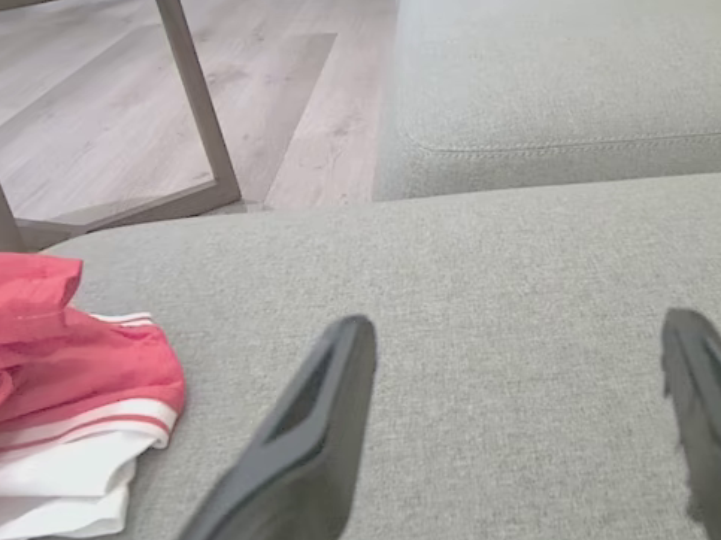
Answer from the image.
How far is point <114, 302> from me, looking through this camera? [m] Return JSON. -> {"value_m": 0.411}
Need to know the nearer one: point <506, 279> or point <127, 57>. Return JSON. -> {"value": "point <506, 279>"}
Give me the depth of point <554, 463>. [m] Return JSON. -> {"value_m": 0.249}
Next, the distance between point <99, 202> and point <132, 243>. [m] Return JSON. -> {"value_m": 1.056}
